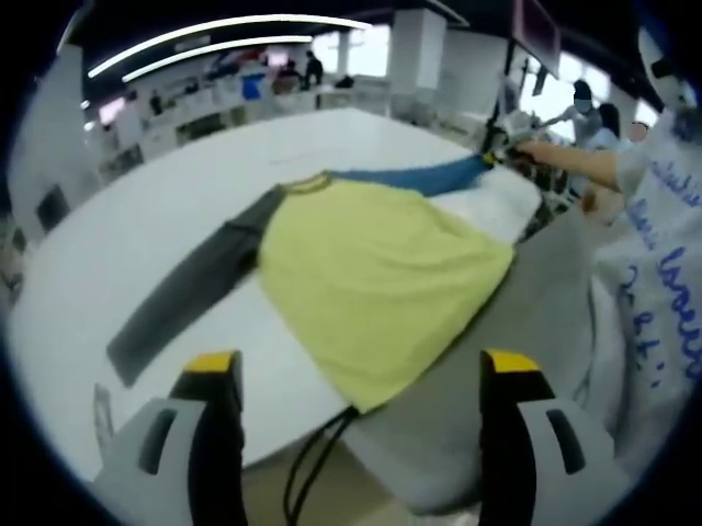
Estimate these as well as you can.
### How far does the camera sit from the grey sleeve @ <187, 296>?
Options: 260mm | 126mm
260mm

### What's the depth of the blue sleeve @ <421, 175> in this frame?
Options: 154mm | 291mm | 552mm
552mm

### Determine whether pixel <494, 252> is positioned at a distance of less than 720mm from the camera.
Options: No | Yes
Yes

